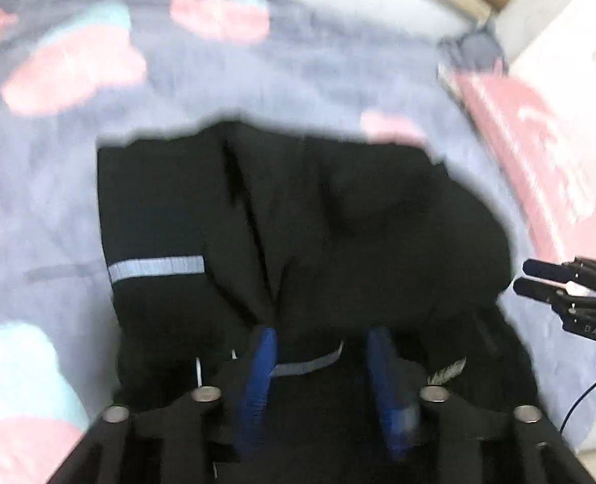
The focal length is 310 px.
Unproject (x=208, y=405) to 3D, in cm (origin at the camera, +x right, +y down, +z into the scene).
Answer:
(-2.4, 4.2, 7.2)

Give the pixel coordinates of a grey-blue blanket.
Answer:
[16, 220]

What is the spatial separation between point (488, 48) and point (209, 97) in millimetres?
872

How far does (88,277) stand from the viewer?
0.217 meters

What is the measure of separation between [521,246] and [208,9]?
764mm

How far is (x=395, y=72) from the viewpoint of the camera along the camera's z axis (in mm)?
612

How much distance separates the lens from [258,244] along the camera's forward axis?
0.753ft

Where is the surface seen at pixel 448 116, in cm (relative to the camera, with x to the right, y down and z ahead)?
(34.5, -29.8, 63.6)

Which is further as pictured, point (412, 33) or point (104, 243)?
point (412, 33)

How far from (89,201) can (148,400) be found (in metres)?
0.182

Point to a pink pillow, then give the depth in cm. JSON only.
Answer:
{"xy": [534, 149], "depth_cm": 58.6}

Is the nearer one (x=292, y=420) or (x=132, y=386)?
(x=132, y=386)

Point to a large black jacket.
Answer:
(310, 230)

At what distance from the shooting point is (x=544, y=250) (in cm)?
52.9

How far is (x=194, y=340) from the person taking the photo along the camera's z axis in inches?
7.96

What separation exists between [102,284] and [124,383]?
0.083 meters

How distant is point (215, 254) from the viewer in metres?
0.222

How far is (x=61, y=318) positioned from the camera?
193 millimetres

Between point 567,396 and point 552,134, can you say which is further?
point 552,134

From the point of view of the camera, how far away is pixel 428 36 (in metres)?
0.771
